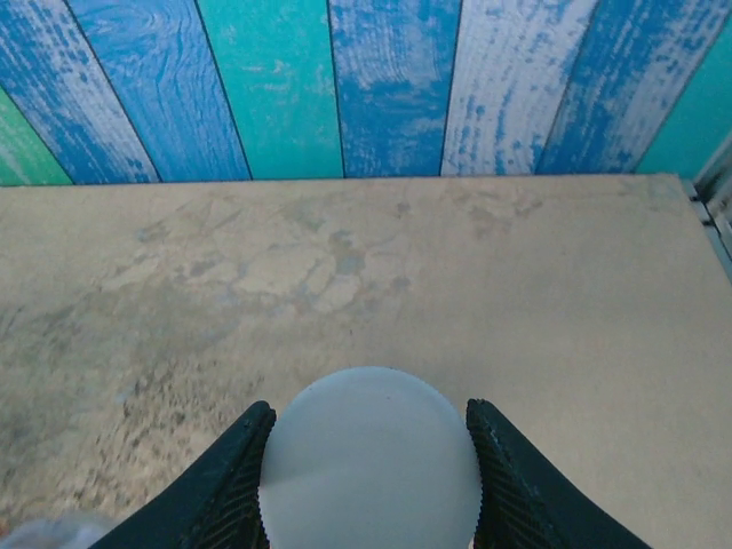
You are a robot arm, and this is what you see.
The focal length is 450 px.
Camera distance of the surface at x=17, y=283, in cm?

about 38.2 cm

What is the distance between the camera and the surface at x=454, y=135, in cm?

about 41.0 cm

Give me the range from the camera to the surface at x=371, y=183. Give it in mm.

about 428 mm

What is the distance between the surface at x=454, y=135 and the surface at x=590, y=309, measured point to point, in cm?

about 19.1 cm

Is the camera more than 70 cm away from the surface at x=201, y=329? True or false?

false

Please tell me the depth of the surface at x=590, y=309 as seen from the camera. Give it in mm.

about 348 mm

